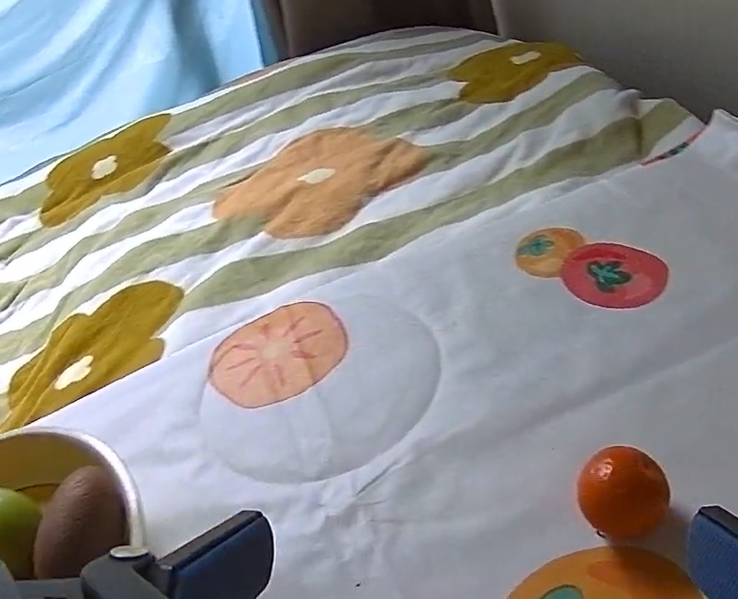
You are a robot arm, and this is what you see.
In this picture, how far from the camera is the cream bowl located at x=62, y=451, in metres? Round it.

~0.33 metres.

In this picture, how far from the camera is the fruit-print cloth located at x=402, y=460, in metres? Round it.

~0.31 metres.

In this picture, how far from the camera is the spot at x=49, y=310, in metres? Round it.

~0.88 metres.

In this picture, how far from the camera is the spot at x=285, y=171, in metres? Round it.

~0.98 metres.

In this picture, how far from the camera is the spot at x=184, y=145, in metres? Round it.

~1.14 metres.

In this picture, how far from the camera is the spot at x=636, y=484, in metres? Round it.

~0.24 metres.

